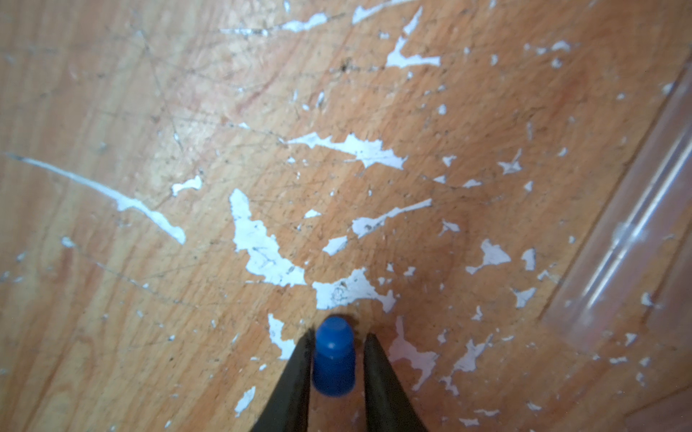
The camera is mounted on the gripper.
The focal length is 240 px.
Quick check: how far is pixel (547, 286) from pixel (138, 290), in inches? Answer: ~6.2 inches
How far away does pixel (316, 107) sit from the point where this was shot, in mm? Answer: About 75 millimetres from the camera.
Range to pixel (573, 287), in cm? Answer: It's 9.8 centimetres away.
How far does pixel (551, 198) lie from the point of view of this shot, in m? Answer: 0.087 metres or so.
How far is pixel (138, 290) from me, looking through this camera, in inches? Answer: Approximately 3.4 inches.
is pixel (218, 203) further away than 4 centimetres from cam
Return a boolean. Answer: true
